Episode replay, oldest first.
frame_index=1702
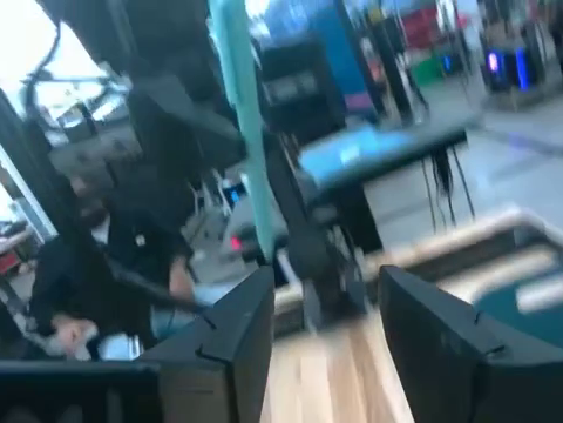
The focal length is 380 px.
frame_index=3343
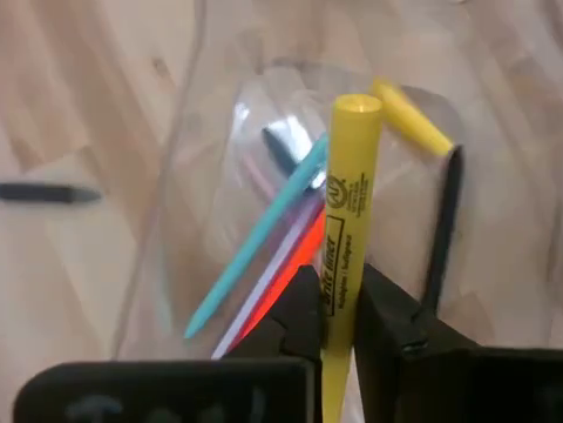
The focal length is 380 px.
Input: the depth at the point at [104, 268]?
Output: The depth is 0.2 m.
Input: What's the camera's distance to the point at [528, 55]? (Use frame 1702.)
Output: The depth is 4.0 m.
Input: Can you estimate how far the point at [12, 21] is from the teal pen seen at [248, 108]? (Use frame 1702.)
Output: Looks like 2.9 m.
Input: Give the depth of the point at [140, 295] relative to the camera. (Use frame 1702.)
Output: Around 0.7 m.
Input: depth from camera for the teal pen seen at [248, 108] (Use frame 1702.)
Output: About 0.2 m.
